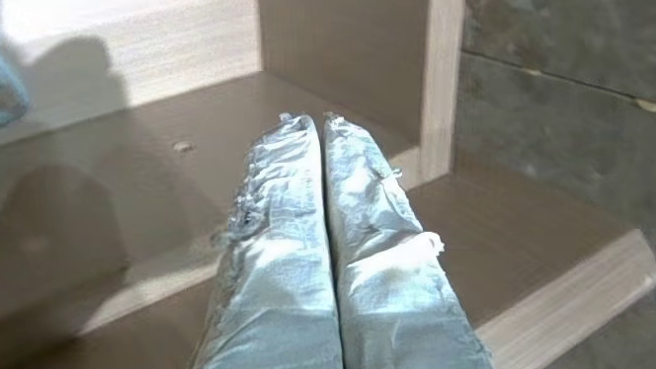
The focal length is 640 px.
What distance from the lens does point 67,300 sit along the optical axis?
18.1 cm

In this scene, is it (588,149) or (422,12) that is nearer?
(422,12)

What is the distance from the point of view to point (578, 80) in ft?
1.047

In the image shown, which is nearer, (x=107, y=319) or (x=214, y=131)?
(x=107, y=319)

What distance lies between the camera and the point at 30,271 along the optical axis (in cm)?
18.8

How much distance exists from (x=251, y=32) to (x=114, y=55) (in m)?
0.072

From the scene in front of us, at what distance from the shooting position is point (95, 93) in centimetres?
27.6

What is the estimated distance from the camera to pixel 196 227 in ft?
0.688

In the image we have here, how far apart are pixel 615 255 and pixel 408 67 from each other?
9.8cm

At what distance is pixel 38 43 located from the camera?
0.824 ft

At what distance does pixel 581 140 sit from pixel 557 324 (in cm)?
14.9

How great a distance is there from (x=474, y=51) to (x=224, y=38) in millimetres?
143

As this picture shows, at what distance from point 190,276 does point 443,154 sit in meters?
0.117

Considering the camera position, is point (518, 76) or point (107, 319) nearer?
point (107, 319)

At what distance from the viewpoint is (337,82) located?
282 mm

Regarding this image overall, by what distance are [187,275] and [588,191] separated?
0.730 ft

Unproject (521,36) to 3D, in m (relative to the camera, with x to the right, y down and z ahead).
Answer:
(0.098, -0.076, 0.336)

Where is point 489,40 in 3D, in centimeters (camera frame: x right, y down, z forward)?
(8.6, -7.8, 35.2)

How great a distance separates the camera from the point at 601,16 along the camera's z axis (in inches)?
11.77

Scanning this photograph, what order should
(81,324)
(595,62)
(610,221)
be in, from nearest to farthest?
(81,324)
(610,221)
(595,62)

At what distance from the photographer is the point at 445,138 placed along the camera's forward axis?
0.853 feet

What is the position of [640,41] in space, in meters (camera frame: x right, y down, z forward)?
(0.135, -0.062, 0.289)

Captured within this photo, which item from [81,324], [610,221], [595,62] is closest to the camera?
[81,324]
